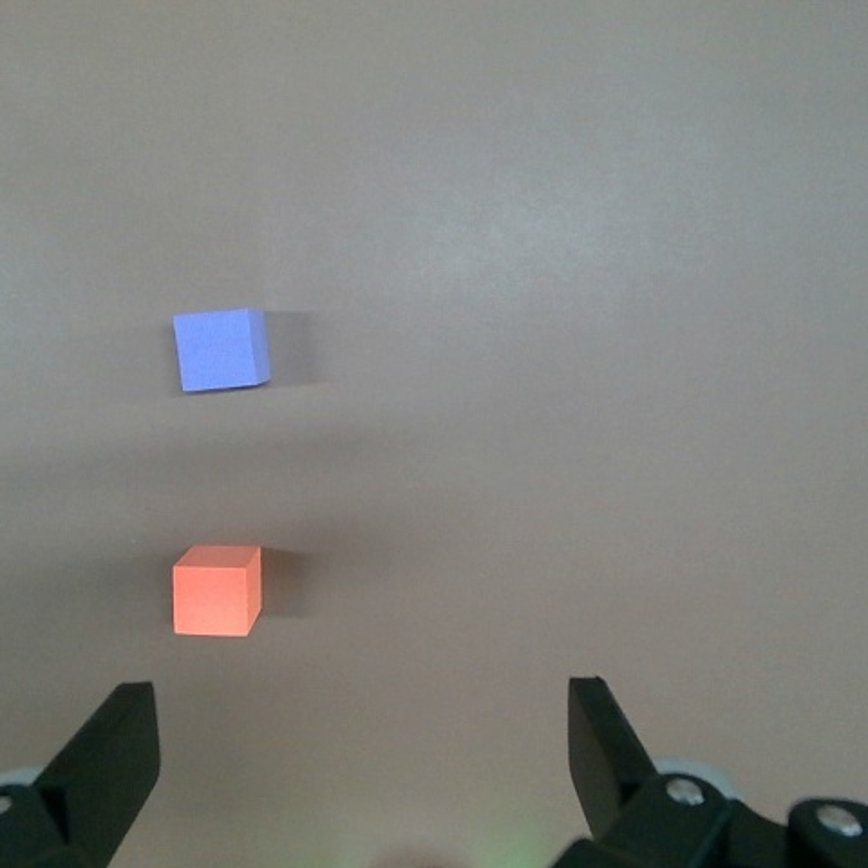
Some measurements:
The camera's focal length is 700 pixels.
Q1. If you stood in front of the camera looking at it, would the orange block at (x=214, y=577) be on your left?
Options: no | yes
A1. no

Q2. Suppose the picture is rotated 270 degrees counterclockwise. Is the orange block at (x=214, y=577) then in the bottom or top half?
Options: bottom | top
A2. top

Q3. Suppose the blue block at (x=221, y=344) gets flicked horizontally so it leaves the picture as soon as possible. Does it go left or right?
Options: left | right
A3. left

Q4. Should the camera pan left to bring the blue block at (x=221, y=344) to the centre of the shot?
Options: no | yes
A4. yes

